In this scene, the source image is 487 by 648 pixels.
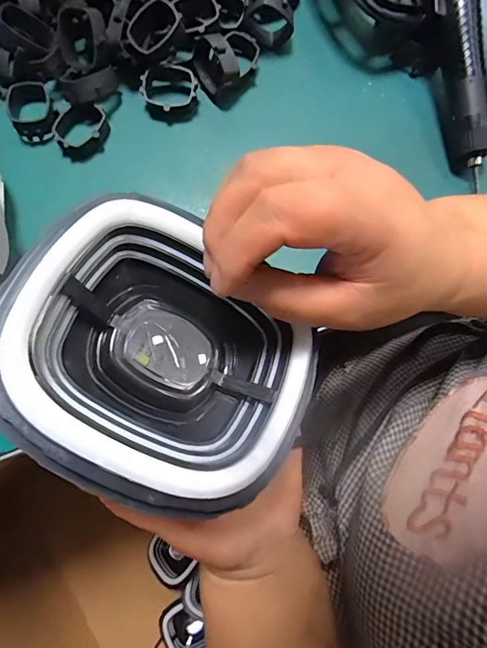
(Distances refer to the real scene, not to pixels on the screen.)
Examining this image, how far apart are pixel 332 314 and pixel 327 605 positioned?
0.634ft

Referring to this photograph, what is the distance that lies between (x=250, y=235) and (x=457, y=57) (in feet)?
1.11

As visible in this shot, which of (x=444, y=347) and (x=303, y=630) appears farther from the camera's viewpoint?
(x=444, y=347)

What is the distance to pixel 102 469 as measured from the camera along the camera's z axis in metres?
0.16

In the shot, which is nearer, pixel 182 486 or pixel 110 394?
pixel 182 486

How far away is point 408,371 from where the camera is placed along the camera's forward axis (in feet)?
1.17

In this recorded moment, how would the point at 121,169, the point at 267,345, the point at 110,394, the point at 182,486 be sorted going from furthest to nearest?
the point at 121,169
the point at 267,345
the point at 110,394
the point at 182,486

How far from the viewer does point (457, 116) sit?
1.213 ft

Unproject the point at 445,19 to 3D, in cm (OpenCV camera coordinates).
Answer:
(17.3, -26.2, 36.3)

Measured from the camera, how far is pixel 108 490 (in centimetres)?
16.2

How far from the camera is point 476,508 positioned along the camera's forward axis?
0.21 metres

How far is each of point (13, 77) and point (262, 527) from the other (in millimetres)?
423

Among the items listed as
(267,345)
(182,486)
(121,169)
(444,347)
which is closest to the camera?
(182,486)

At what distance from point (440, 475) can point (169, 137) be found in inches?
13.86

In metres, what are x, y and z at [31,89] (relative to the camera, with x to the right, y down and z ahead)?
(-0.194, -0.214, 0.386)

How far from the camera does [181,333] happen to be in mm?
205

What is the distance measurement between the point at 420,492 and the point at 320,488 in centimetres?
14.6

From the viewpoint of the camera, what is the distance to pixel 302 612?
244 millimetres

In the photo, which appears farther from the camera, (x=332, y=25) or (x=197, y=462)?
(x=332, y=25)

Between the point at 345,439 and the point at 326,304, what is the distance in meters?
0.22

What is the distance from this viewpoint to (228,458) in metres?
0.19

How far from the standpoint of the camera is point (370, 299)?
0.584 feet

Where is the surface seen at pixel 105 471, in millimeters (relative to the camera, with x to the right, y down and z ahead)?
(-53, 57, 161)
